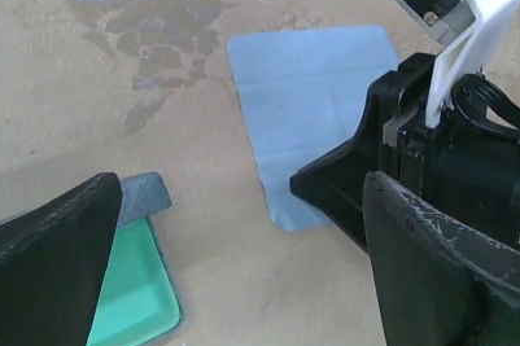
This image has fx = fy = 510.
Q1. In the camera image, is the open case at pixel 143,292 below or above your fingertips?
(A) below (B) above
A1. (A) below

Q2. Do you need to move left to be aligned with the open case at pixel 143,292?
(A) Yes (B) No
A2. (A) Yes

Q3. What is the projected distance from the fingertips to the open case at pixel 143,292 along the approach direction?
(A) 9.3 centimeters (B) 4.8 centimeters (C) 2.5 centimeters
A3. (C) 2.5 centimeters

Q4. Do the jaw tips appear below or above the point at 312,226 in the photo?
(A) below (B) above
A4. (B) above

